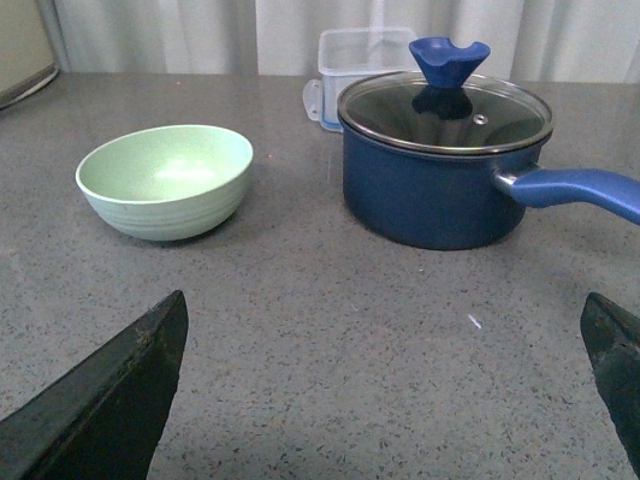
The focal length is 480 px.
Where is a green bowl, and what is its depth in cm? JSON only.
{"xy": [165, 179], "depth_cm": 43.3}
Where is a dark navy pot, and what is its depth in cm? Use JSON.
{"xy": [446, 160], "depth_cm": 32.0}
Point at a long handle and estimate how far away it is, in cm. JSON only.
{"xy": [620, 205], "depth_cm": 25.9}
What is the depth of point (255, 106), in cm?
64.0
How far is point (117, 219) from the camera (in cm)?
34.2
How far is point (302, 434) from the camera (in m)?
0.240
